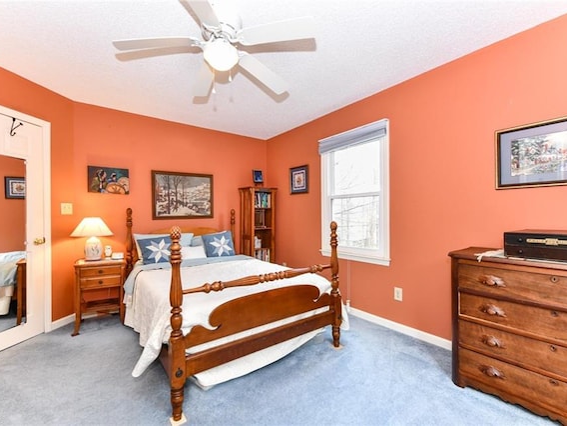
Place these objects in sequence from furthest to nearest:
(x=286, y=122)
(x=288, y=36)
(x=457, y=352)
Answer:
(x=286, y=122), (x=457, y=352), (x=288, y=36)

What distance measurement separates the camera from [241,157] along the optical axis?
14.7 feet

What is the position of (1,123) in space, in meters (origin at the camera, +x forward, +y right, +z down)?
(2.38, -2.63, -0.83)

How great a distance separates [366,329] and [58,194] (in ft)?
12.2

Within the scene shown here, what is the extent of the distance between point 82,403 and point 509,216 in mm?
3360

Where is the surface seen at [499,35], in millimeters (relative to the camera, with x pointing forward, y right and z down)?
(2095, 1666, -1370)

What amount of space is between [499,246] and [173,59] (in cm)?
312

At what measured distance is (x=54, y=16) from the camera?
1.76 m

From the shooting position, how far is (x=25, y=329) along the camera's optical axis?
2.57m

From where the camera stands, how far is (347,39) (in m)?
2.07

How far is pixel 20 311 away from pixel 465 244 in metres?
4.26

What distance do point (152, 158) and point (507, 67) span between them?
12.8 feet

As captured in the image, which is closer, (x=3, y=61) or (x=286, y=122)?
(x=3, y=61)

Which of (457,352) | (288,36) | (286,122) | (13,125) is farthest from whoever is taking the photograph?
(286,122)

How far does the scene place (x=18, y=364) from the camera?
2.14 m

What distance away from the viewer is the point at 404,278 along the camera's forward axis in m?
2.78

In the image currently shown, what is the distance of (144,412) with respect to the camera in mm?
1651

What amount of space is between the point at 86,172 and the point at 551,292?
438 centimetres

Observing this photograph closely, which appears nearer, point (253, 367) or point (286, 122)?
point (253, 367)

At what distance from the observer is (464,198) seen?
236 cm

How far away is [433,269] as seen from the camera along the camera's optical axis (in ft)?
8.39

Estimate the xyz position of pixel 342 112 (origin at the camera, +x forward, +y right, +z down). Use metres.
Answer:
(3.40, 0.75, -1.28)

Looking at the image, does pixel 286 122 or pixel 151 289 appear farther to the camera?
pixel 286 122
